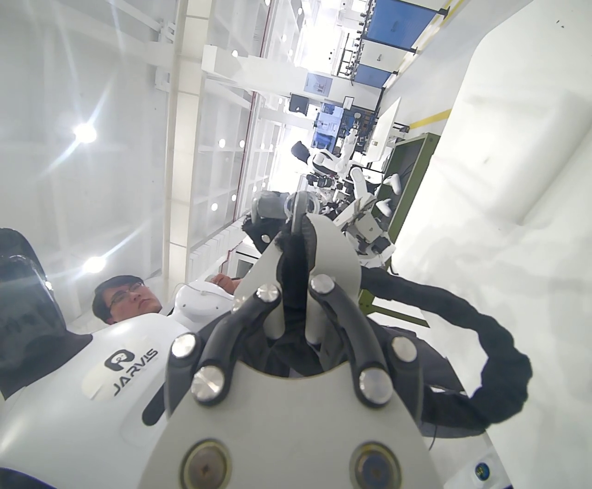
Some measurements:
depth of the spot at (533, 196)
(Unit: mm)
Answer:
246 mm
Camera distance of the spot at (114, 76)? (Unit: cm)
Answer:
307.1 cm
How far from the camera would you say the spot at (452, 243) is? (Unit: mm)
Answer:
402 mm
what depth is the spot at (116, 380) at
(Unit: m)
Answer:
0.260 m
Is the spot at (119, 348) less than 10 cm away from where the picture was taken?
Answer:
no
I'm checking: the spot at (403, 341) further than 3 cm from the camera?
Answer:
yes
